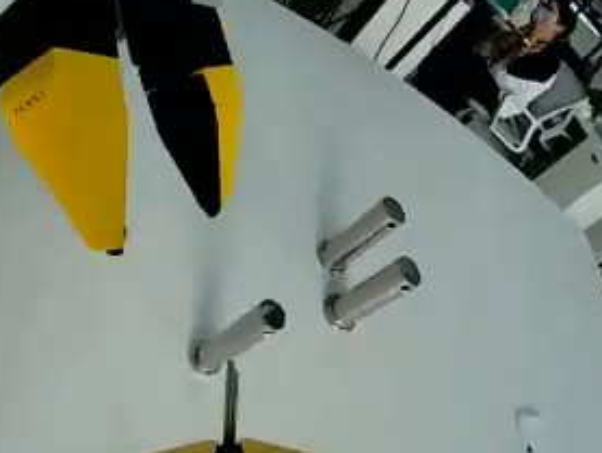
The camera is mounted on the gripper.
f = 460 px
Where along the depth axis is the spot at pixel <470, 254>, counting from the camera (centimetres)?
about 47.0 cm
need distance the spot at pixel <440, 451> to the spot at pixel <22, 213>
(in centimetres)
about 31.4 cm
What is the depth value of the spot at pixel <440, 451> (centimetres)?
about 29.6 cm
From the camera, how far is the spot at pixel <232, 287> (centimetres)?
about 25.9 cm
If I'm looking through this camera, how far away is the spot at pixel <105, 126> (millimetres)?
about 94 mm
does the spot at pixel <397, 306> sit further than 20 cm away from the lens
yep
